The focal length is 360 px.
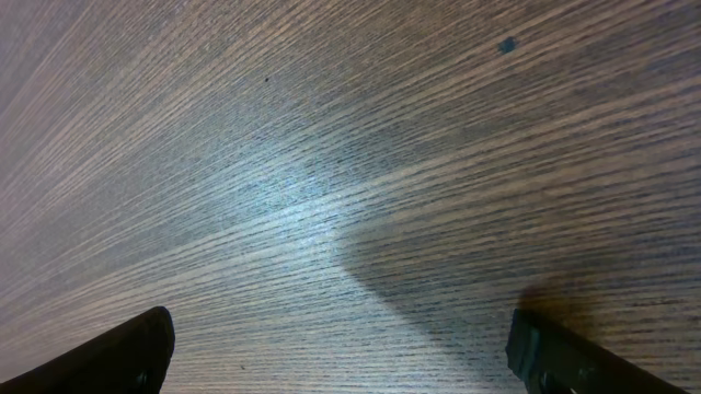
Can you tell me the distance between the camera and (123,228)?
0.19 meters

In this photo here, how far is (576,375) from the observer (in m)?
0.07

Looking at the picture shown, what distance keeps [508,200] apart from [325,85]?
0.07 meters

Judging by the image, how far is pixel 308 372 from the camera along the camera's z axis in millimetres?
139

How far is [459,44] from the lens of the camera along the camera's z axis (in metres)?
0.10

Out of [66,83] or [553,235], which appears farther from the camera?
[66,83]

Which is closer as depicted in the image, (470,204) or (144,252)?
(470,204)

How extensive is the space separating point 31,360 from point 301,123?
0.32 meters

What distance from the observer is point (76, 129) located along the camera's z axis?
0.675ft

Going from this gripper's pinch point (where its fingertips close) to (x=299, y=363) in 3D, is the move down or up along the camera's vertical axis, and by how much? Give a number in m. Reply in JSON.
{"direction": "down", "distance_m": 0.032}

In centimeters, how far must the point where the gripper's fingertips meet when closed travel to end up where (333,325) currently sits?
3.8

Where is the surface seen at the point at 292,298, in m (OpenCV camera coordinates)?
(-0.021, 0.040, 0.139)

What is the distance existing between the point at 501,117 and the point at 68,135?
239mm

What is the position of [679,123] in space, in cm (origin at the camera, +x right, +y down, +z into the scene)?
(7.4, -1.6, 7.8)

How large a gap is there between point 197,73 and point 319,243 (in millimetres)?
90

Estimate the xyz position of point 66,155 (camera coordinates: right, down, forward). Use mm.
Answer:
(-172, -25, 215)

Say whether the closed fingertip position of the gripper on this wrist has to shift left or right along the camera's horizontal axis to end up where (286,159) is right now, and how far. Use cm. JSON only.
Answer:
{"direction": "left", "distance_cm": 2.2}

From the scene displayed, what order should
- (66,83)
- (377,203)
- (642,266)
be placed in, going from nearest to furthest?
(642,266) → (377,203) → (66,83)

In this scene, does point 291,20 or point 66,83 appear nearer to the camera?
point 291,20

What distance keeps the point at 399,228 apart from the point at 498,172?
0.112ft

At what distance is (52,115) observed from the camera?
0.715ft

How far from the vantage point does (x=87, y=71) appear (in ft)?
0.63

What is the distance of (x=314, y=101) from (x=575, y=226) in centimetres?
8.7

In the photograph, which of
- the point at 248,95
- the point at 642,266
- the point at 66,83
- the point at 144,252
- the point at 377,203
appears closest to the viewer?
the point at 642,266

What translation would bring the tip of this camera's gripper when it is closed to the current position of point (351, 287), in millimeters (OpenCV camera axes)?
(2, -3, 30)

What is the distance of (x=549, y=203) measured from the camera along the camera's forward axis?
0.09 metres

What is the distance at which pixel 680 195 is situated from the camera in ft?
0.26
